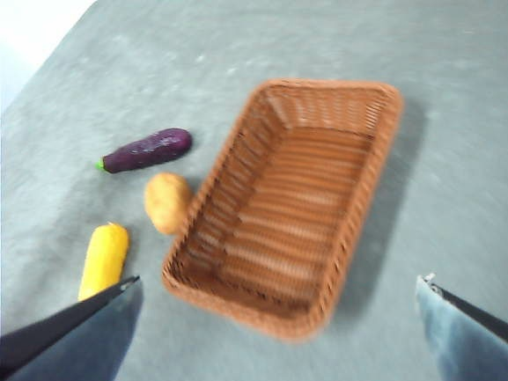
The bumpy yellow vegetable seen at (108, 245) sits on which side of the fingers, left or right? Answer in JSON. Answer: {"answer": "left"}
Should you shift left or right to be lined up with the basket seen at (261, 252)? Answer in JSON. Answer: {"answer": "left"}
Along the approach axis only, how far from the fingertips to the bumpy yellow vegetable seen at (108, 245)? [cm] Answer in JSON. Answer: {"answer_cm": 33.4}
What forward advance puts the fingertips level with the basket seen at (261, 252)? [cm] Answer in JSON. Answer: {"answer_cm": 29.4}
